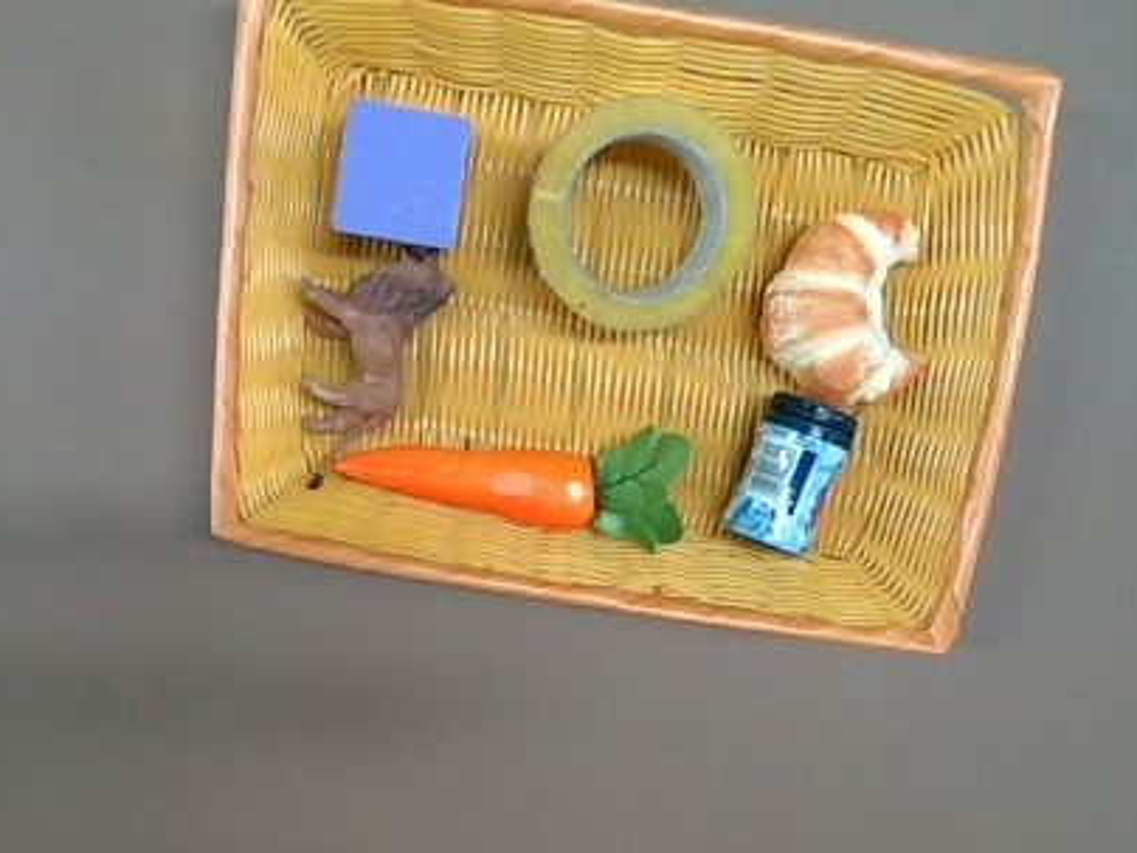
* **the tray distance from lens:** 543mm
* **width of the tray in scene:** 393mm
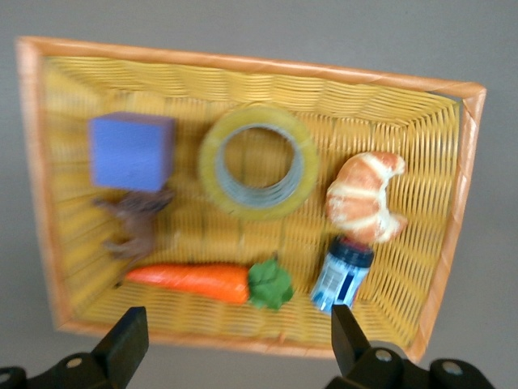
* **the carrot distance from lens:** 354mm
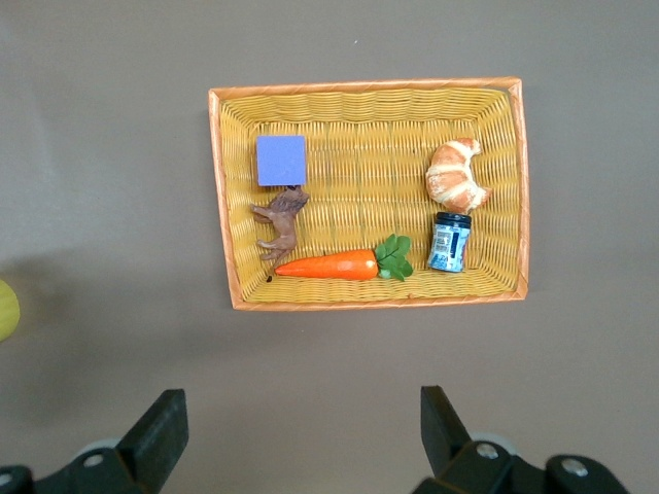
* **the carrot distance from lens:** 554mm
